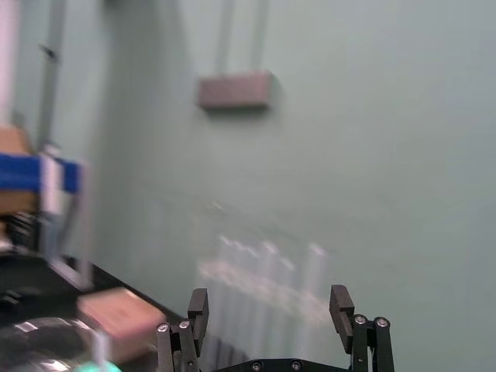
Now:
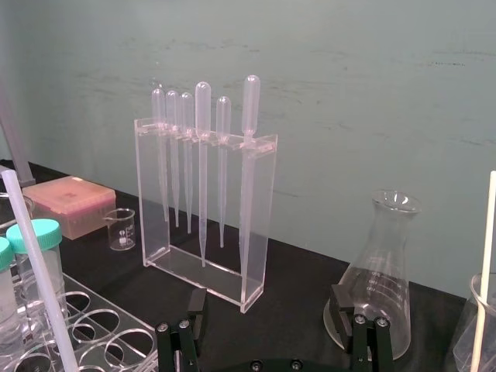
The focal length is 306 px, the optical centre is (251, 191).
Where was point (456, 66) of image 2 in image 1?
out of view
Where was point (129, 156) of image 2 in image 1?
[176, 265]
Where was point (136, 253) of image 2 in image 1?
out of view
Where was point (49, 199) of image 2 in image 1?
[104, 316]
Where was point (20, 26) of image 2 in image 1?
[115, 144]
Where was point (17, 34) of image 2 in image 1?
[110, 149]
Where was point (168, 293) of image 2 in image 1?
out of view
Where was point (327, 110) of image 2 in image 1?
[378, 253]
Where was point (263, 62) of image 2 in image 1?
[317, 200]
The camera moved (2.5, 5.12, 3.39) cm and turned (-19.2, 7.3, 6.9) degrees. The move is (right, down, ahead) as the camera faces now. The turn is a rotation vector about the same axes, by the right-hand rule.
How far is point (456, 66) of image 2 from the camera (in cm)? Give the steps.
Match in image 1: out of view, so can't triangulate
Depth ≈ 51.2 cm
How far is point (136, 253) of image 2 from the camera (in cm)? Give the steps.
Match in image 1: out of view, so can't triangulate
Depth ≈ 42.7 cm
